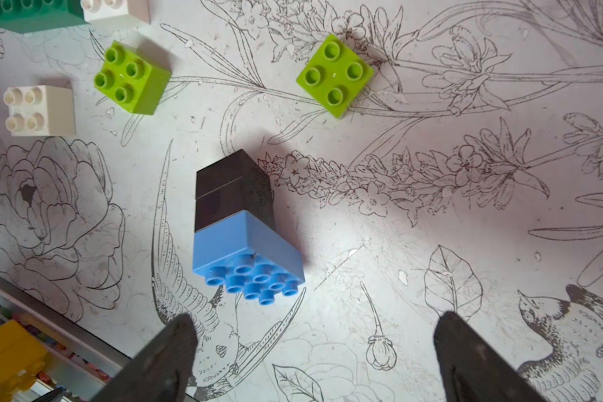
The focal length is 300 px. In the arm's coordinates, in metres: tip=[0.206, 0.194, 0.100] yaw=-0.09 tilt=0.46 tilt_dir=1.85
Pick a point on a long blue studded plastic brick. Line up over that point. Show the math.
Long blue studded plastic brick: pixel (244, 256)
Where the gripper would land: (342, 242)
Error right in the image ≈ -0.040 m
Error up in the image ≈ 0.008 m, after correcting for the viewing angle (in raw pixels, the point is below the landing spot)
Image right, in the arm's axes = (cos(yaw), sin(yaw)) = (cos(-0.09), sin(-0.09)) = (0.996, -0.090)
Image up, in the arm's axes = (-sin(yaw), cos(yaw)) = (0.090, 0.996)
Move = error right × image right + error up × image up = -0.040 × (0.996, -0.090) + 0.008 × (0.090, 0.996) = (-0.039, 0.012) m
New position = tip + move = (0.206, 0.194) + (-0.039, 0.012) = (0.167, 0.206) m
Length of the move = √((-0.039)² + 0.012²) = 0.041 m
Lined up already (within 0.02 m)? 0.041 ≥ 0.02, so no
